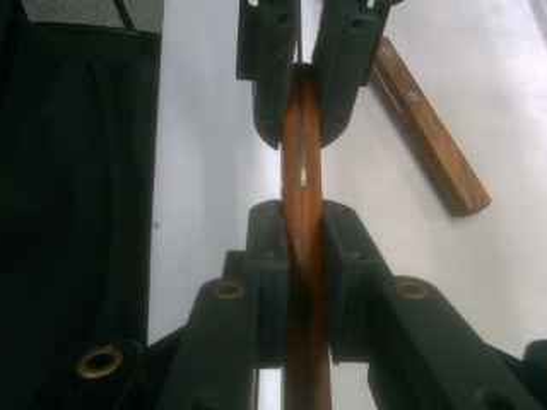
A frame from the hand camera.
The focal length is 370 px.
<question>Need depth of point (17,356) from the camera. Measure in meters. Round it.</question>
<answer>0.16 m.</answer>
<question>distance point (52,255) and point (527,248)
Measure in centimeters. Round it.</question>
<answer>23 cm.</answer>
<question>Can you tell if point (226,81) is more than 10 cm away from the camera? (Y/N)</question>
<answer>Y.</answer>
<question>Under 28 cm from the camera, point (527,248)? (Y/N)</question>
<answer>Y.</answer>
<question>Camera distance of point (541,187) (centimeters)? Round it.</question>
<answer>18 cm.</answer>
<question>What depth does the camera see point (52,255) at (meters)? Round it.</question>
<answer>0.18 m.</answer>
